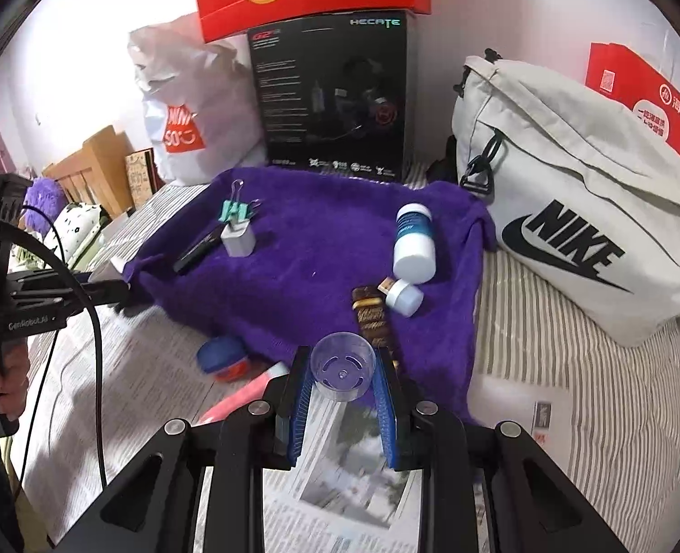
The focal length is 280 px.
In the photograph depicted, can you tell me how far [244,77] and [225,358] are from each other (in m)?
0.386

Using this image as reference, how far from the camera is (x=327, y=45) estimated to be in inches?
9.65

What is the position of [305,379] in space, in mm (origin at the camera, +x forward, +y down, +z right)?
(96, 37, -13)

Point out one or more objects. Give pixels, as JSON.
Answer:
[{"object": "wooden headboard", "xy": [95, 166]}]

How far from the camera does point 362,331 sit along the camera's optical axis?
0.201 meters

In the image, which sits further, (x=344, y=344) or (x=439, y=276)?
(x=439, y=276)

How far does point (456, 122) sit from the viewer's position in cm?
28.9

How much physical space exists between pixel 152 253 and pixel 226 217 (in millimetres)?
102

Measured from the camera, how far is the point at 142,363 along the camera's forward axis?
0.668 feet

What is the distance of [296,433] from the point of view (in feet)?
0.236

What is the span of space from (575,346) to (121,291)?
0.395 meters

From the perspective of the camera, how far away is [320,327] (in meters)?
0.216

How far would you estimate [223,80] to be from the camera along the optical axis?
0.952 ft

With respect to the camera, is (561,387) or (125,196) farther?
(125,196)

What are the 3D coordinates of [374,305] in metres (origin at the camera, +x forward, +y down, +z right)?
(0.215, 0.022, 0.027)

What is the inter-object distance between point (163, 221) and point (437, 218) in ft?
1.246

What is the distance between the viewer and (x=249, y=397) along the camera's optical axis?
0.557ft

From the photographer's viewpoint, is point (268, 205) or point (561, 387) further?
point (268, 205)
